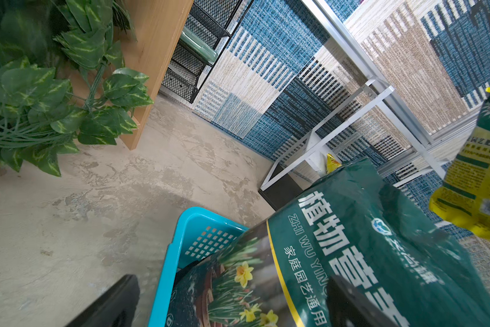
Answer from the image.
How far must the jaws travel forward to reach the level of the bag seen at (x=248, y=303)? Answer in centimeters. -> 6.7
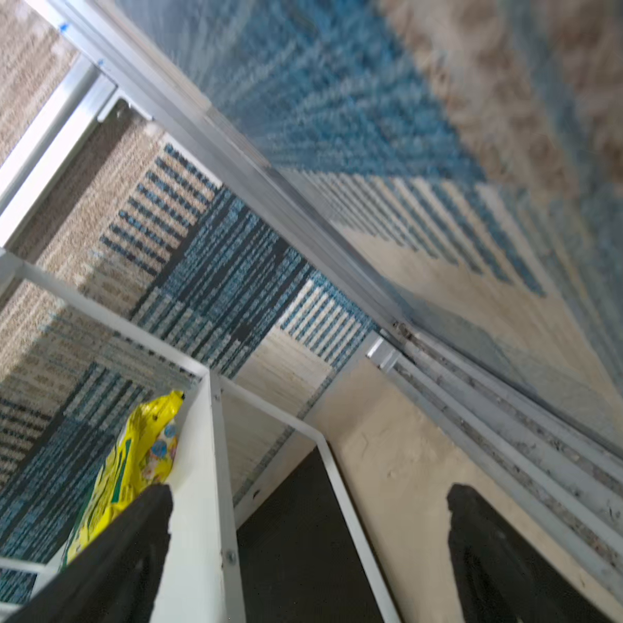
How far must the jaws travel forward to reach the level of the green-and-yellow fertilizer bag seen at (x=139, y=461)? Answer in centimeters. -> 12.8
